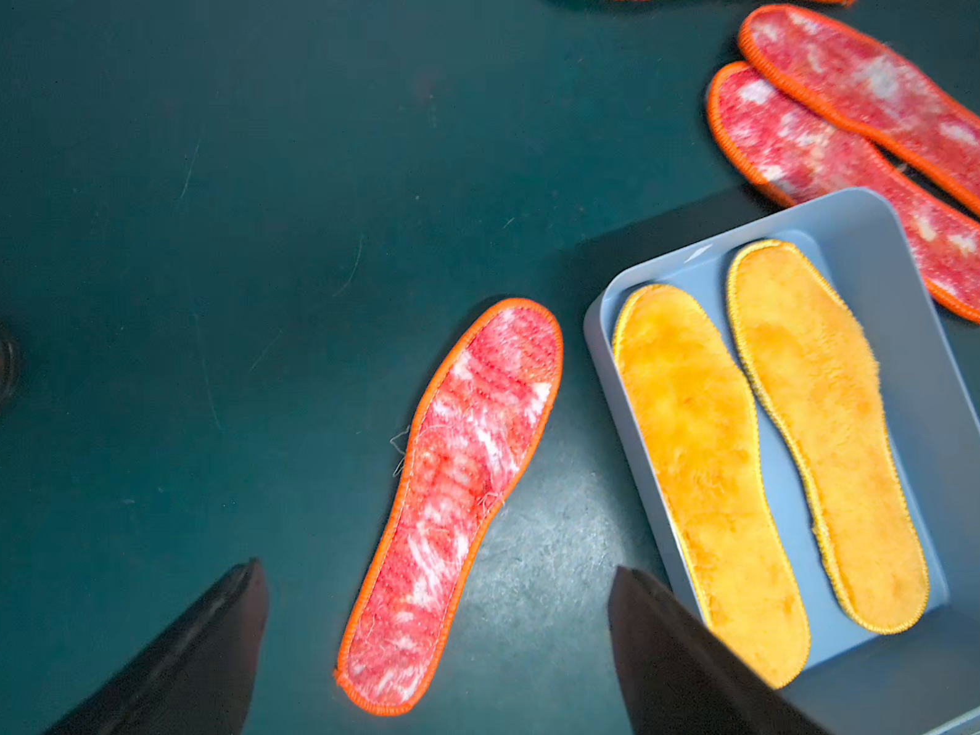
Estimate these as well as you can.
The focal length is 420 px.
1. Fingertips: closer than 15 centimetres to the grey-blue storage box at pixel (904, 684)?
no
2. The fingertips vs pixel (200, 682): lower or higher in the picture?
higher
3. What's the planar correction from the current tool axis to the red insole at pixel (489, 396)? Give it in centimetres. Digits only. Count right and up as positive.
+3.0, -4.4
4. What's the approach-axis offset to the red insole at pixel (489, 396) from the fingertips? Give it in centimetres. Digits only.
15.1
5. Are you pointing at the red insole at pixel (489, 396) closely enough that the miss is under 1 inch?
no
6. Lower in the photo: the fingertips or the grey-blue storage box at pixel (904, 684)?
the grey-blue storage box at pixel (904, 684)
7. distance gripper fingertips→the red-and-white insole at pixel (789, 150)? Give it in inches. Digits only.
13.4
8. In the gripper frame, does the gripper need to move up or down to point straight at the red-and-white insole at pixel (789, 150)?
up
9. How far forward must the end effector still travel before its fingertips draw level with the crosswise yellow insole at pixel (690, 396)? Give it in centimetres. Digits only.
15.0
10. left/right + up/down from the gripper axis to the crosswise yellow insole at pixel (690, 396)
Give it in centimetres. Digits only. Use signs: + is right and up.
+15.0, -4.3
